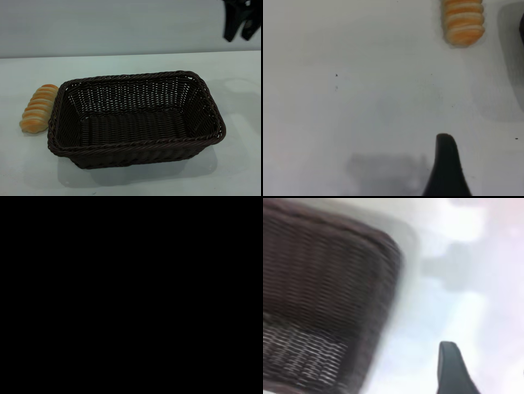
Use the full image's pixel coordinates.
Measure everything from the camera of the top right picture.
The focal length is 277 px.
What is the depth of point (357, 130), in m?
0.43
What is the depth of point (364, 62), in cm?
45.4
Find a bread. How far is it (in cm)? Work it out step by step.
Pixel: (463, 12)
Endpoints: (442, 12), (483, 12)
Span in the image = 483 - 442 = 41 px
Physical span ≈ 6.5 cm
Depth = focal length · physical span / span in the image = 277 · 6.5 / 41 = 43.9 cm
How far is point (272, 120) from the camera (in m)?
0.43
